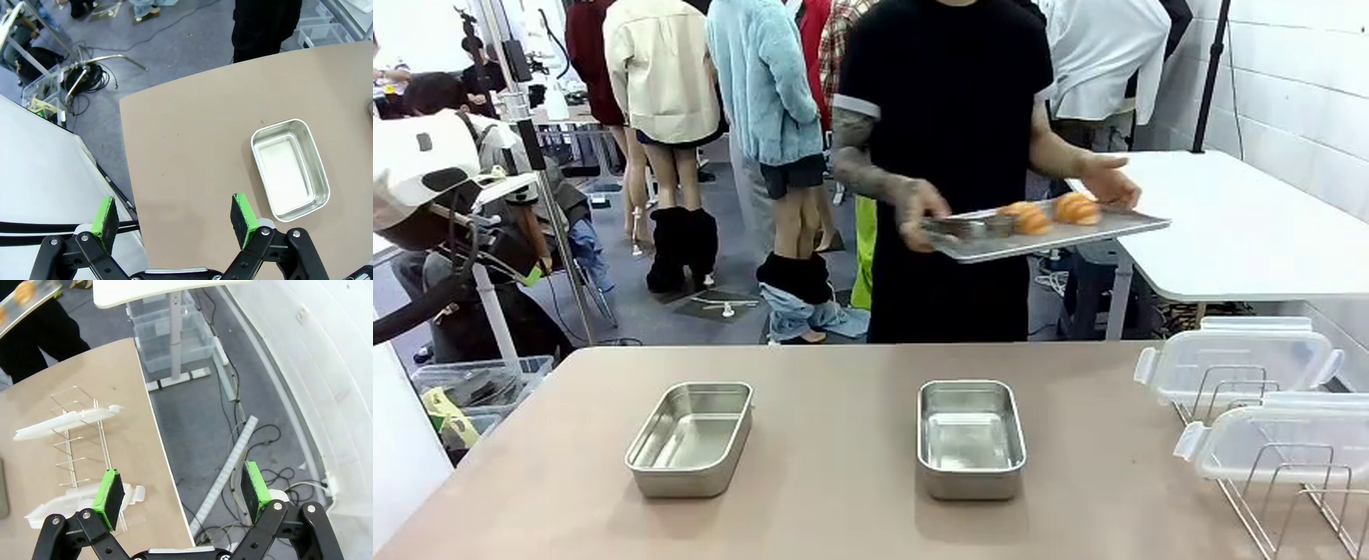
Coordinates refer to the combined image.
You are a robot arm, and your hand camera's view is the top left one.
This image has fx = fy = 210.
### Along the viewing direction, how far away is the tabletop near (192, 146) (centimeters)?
46.1 centimeters.

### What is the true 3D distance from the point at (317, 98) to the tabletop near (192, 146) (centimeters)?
32.9 centimeters.

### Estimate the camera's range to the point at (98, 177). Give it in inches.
53.0 inches.

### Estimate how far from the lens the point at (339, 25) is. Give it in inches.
54.3 inches.

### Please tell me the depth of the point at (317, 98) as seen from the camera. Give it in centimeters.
44.1 centimeters.

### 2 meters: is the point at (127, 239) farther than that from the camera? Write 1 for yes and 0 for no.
0

